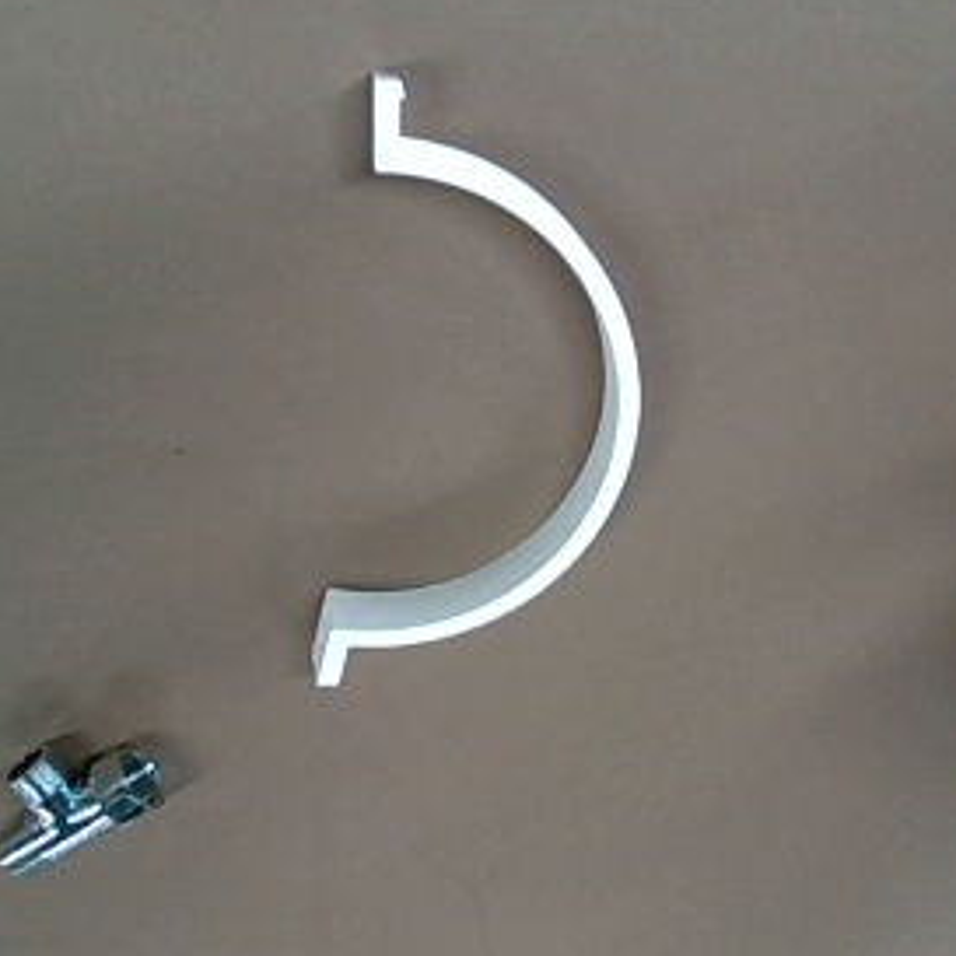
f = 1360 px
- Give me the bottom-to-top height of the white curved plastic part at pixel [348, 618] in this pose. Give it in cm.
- It's 1.7 cm tall.
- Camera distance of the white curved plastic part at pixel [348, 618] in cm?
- About 45.4 cm from the camera.
